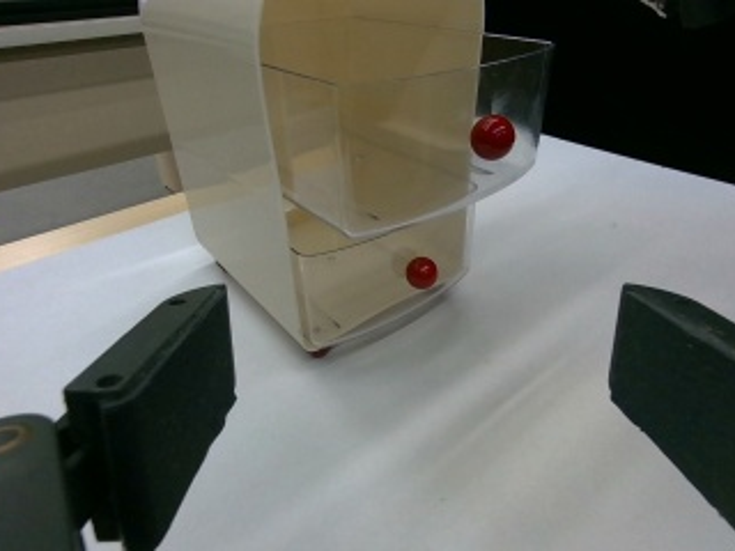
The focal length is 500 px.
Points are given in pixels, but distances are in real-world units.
* **pixel (313,409) / pixel (28,384) distance:** 16.5 cm
* **spatial distance pixel (485,47) to the red knob at pixel (492,136):** 9.0 cm
* **camera range to the red knob at pixel (492,136):** 19.1 cm
* **how much farther pixel (28,384) is than pixel (722,354):** 21.9 cm
* **distance from the cream drawer cabinet at pixel (230,148) to pixel (5,405):** 18.7 cm
* **farther item, pixel (283,58) vs the cream drawer cabinet at pixel (230,148):** Pixel (283,58)
* **pixel (5,405) depth (from camera):** 27.4 cm
* **lens-to-pixel (485,47) distance:** 25.3 cm
